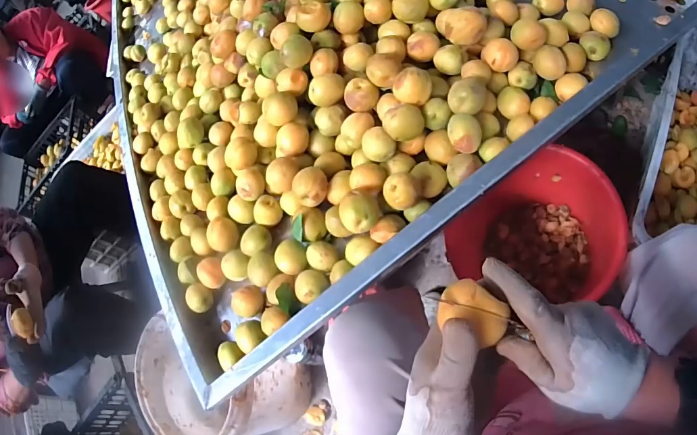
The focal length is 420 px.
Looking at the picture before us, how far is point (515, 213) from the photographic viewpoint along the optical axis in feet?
2.701

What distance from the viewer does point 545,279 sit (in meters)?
0.726

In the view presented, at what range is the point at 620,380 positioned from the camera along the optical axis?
0.234m

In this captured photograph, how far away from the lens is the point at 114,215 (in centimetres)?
120.3

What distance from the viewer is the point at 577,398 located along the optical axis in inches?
9.40

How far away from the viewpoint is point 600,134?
820mm

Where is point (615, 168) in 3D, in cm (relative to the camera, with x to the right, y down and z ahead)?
(63.6, -12.4, 84.5)

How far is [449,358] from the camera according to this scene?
0.251 m

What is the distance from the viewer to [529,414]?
37.8 cm

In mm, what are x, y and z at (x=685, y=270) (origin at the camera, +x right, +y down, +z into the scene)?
(366, 59, 343)

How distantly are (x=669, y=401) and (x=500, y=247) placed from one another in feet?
1.968

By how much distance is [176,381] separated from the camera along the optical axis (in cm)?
83.1

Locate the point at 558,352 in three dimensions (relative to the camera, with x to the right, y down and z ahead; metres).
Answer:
(0.138, 0.093, 0.243)

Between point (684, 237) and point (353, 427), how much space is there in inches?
17.51
